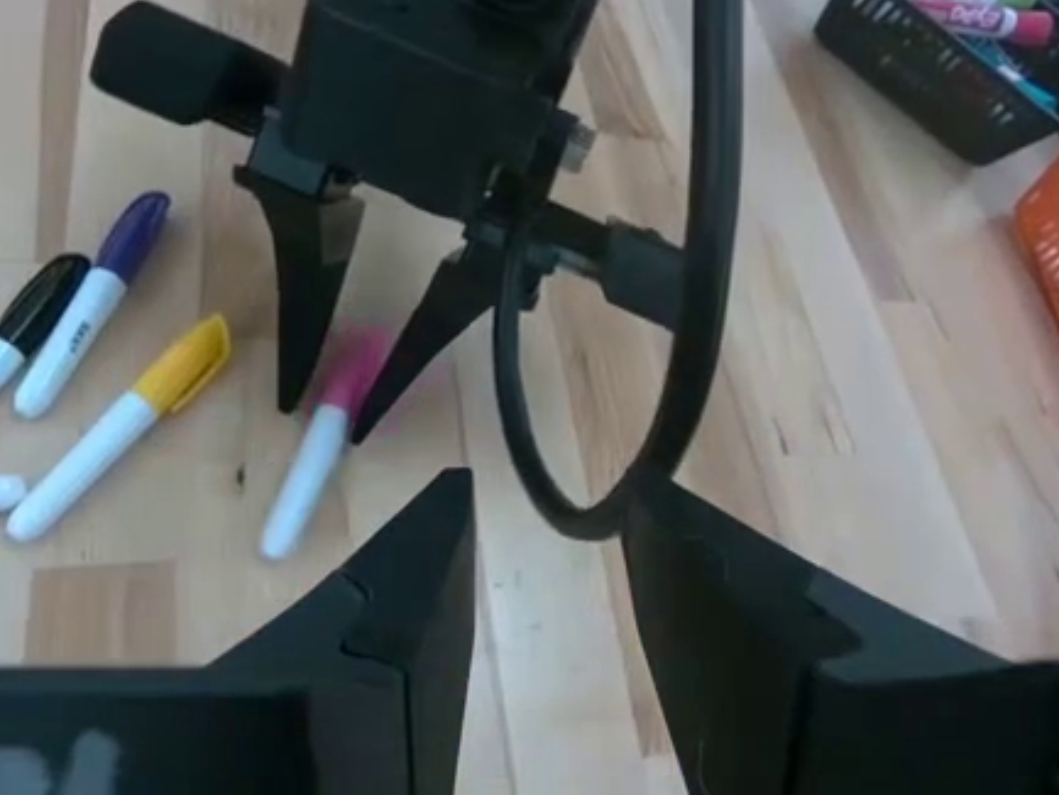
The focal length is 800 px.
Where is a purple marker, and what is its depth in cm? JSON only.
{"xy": [135, 233], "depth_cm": 26.4}
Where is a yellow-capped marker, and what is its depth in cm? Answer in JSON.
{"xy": [184, 368], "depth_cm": 24.8}
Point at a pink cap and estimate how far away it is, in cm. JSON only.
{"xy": [336, 395], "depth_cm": 26.3}
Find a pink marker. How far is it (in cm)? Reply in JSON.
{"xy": [287, 510], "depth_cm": 24.2}
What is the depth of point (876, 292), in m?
0.39
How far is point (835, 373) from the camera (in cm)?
35.4
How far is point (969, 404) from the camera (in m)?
0.37
